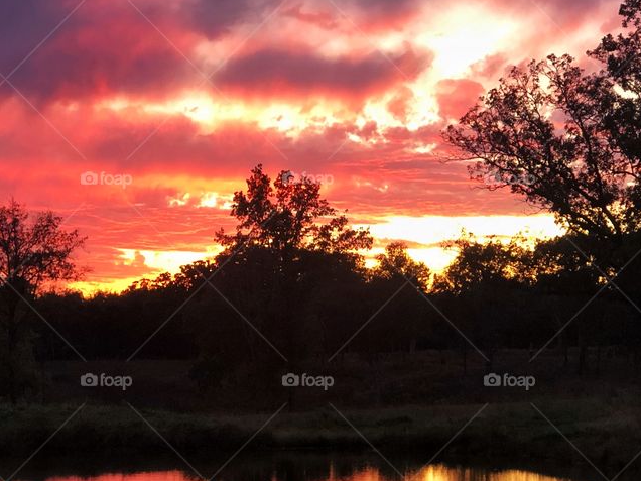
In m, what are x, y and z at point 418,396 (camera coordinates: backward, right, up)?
(-56.53, 6.02, -9.60)

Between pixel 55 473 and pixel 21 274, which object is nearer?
pixel 55 473

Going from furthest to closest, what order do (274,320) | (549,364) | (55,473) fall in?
(549,364)
(274,320)
(55,473)

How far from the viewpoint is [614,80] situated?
3594 cm

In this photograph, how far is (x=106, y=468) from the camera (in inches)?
1197

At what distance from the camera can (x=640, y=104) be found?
3461 centimetres

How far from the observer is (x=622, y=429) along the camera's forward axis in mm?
30524

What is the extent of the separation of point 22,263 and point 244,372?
12.2 m

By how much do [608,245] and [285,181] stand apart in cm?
1573

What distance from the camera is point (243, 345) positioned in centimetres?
4787

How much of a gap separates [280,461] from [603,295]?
17781mm

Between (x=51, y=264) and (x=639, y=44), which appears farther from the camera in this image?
(x=51, y=264)

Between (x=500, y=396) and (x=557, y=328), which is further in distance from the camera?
(x=557, y=328)

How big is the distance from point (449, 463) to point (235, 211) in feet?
58.6

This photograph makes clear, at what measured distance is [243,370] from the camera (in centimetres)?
4618

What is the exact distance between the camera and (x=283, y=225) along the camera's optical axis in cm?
4380

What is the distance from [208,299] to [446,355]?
124ft

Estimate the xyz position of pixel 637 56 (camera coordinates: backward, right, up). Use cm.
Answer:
(-3441, 1183, 686)

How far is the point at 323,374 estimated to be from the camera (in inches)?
1979

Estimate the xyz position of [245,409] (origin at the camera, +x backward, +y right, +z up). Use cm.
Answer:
(-4669, -384, -865)

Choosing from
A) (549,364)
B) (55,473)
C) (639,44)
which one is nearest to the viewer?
(55,473)

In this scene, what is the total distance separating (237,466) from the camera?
31162mm

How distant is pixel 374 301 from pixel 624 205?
105 ft
